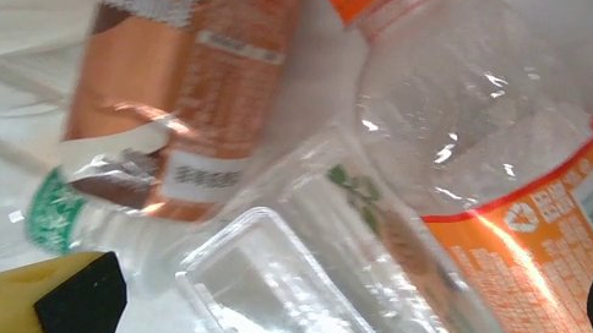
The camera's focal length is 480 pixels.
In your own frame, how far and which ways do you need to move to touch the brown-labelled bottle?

Left 3.9 centimeters, then up 3.6 centimeters, then forward 5.1 centimeters.

